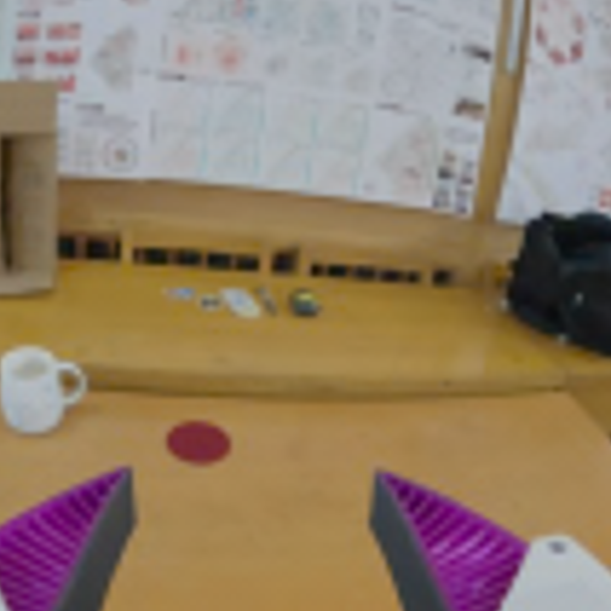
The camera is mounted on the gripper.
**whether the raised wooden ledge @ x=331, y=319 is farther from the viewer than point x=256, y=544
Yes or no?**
Yes.

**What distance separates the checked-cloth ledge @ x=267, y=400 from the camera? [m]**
I don't see a checked-cloth ledge.

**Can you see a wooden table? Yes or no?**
Yes.

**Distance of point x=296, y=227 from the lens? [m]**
About 1.219 meters.

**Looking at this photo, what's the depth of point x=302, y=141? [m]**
About 1.124 meters.

